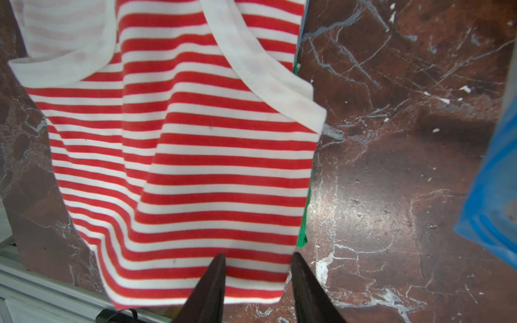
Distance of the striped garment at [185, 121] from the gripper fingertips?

Looks like 7.9 cm.

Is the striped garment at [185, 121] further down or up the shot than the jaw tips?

In the shot, the striped garment at [185, 121] appears further up.

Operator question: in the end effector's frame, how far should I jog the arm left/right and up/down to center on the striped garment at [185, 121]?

Go 3.8 cm to the left and 6.2 cm up.

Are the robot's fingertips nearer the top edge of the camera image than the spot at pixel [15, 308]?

Yes.

